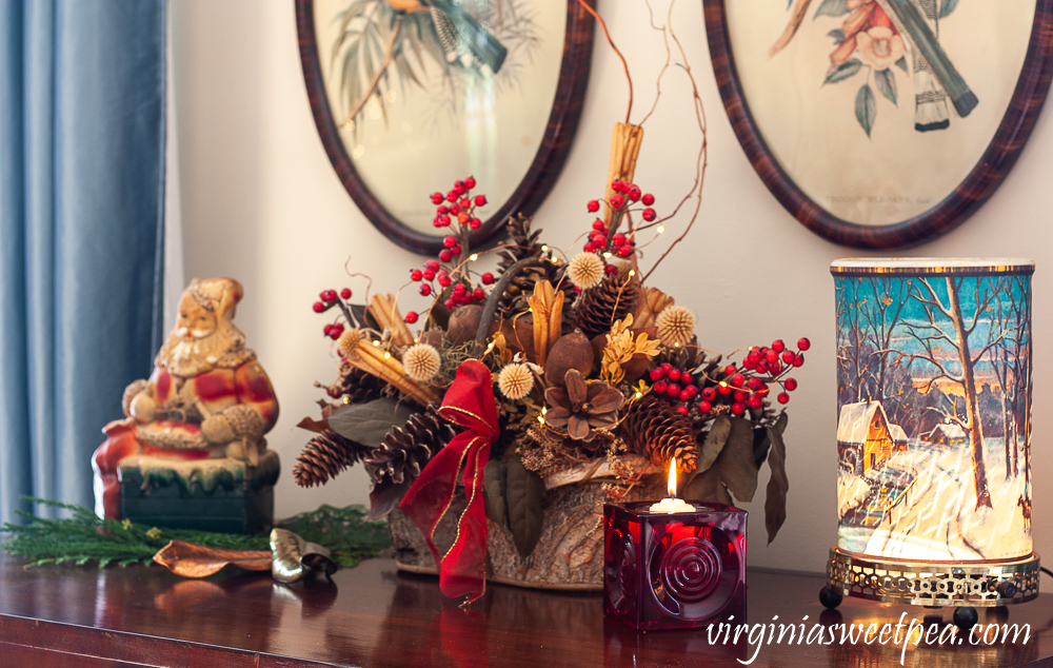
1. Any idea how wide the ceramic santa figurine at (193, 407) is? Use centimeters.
12.6 centimeters, roughly.
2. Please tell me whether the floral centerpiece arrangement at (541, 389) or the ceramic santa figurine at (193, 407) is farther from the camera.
The ceramic santa figurine is further.
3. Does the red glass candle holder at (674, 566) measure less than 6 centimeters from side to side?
No
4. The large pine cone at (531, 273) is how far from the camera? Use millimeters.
1115 millimeters.
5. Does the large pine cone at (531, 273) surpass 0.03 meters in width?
Yes
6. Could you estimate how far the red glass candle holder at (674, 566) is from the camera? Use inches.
Its depth is about 37.9 inches.
